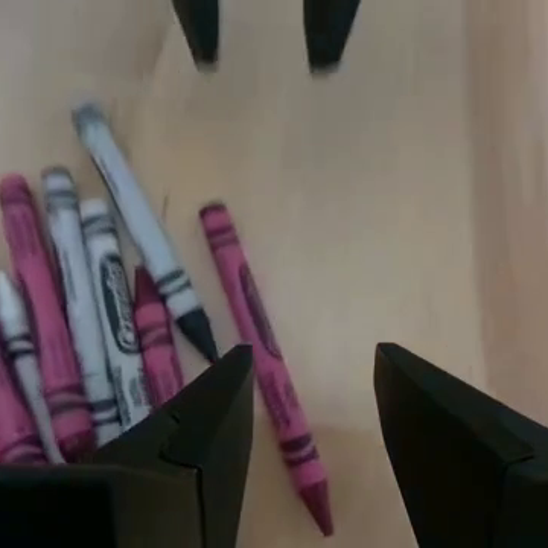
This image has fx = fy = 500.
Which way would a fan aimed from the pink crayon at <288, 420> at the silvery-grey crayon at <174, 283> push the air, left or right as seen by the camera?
left
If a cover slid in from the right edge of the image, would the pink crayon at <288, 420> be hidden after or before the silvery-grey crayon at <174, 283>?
before
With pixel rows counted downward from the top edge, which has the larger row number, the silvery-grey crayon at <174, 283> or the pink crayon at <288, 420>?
the pink crayon
